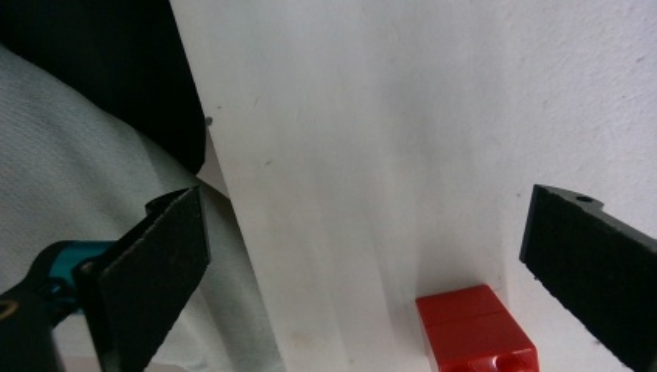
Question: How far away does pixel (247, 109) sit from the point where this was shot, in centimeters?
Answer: approx. 12.6 centimeters

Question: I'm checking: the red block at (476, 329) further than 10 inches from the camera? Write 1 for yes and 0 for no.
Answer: 0

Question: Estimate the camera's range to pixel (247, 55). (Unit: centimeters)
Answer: approx. 12.2 centimeters

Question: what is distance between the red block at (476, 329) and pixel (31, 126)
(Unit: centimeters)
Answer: approx. 26.0 centimeters

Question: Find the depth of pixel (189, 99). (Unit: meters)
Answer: approx. 0.251 meters

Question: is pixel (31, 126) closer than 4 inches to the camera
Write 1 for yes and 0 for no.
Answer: 0

